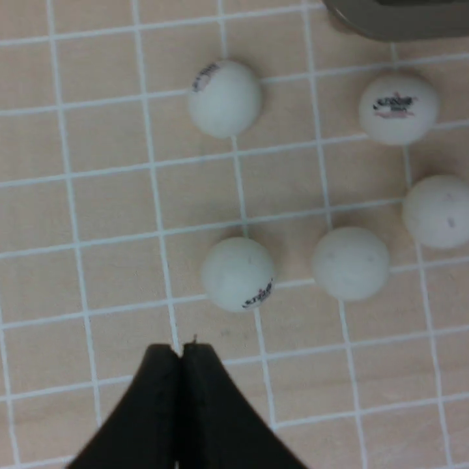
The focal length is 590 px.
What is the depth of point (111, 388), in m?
0.329
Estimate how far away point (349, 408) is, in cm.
33.3
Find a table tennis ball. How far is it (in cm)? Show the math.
Pixel: (226, 95)
Endpoints: (213, 135), (238, 63)
Span in the image = √((238 − 213)² + (135 − 63)²) = 76 px
Actual span ≈ 3.8 cm
Depth = focal length × actual span / span in the image = 590 × 3.8 / 76 = 29.5 cm
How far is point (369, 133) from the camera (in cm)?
31.8
